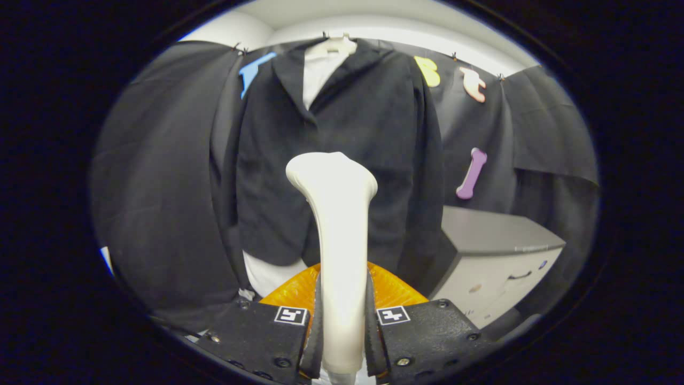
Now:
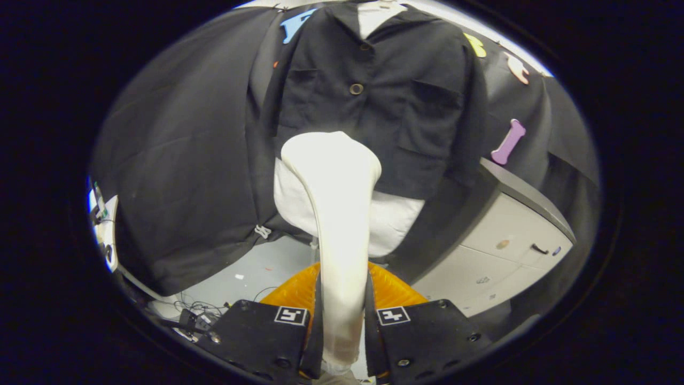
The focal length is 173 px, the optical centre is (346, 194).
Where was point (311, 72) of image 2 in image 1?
[247, 152]
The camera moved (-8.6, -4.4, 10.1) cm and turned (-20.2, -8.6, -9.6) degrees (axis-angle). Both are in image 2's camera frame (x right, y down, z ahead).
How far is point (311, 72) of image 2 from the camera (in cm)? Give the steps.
Same point in image 1: (247, 152)
Lens distortion: too large to triangulate
Depth by eye ≈ 17.1 cm
